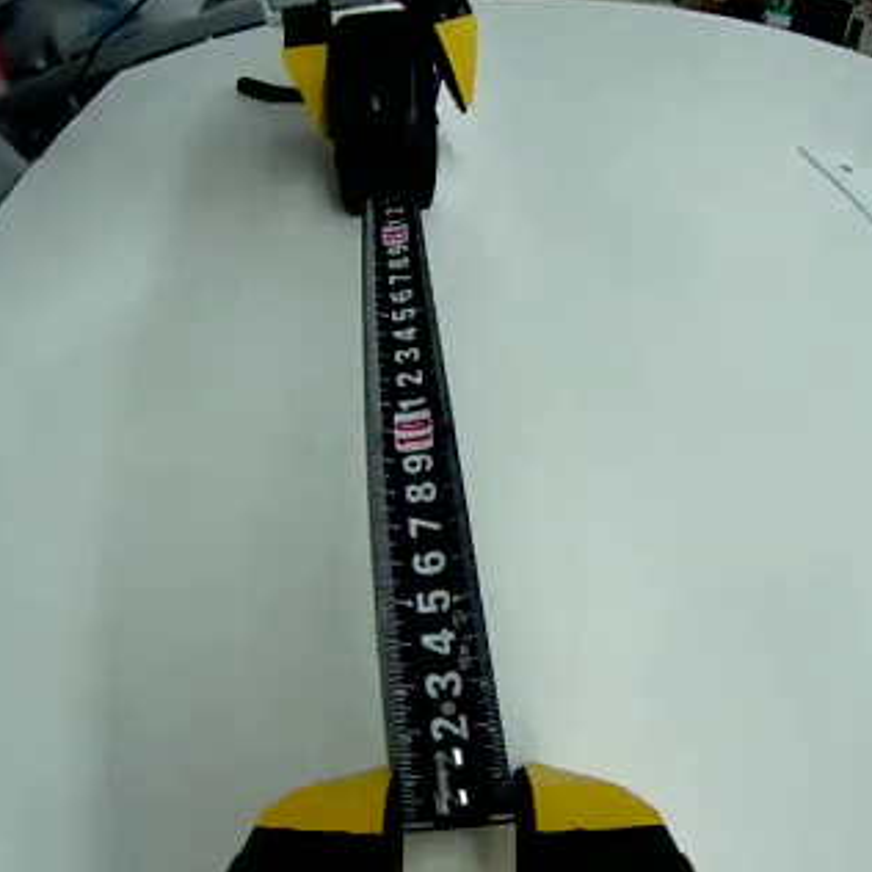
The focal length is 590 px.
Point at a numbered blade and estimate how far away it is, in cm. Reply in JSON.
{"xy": [445, 732], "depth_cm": 11.8}
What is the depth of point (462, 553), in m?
0.142
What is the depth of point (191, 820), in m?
0.119
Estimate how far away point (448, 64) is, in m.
0.214
